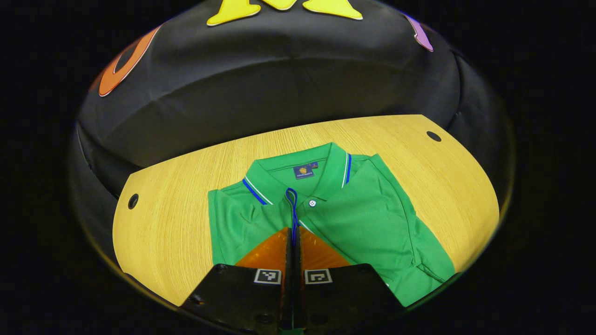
### Can you estimate how far the spot at (299, 83) is from the spot at (268, 233) in centimetres? Round it. Digits only.
30

### How much further from the camera does the spot at (290, 112) appear to be than the spot at (299, 83) in centimetres? Round it. Digits only.
5

### Based on this photo, what's the distance between the spot at (290, 112) and the spot at (315, 253) in centimetres? Round it. Digits only.
30

### How much distance lies between the spot at (277, 258) and the spot at (274, 85), point to point in centimetres? Round it. Digits only.
30

### The spot at (274, 85) or the spot at (268, 233): which one is nearer the camera?
spot at (268, 233)

### Who's farther from the camera here, the spot at (333, 210) or the spot at (277, 258)?
spot at (333, 210)

### is the spot at (315, 253) further away than 6 cm from cam
Yes or no?
Yes.

